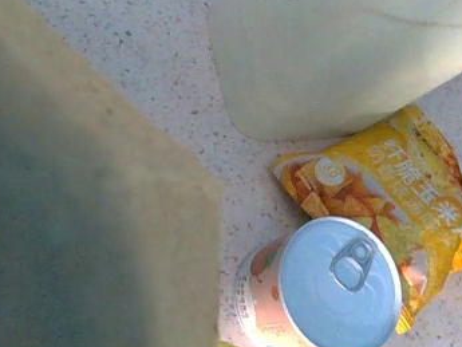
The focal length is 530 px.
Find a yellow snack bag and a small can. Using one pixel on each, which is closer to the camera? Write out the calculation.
Yellow snack bag: at (390, 178), depth ≈ 35.6 cm
Small can: at (319, 292), depth ≈ 27.5 cm
Compare the depths: 27.5 < 35.6
Answer: small can
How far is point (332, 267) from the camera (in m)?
0.28
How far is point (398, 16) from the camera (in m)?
0.23
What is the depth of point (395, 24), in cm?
23.6
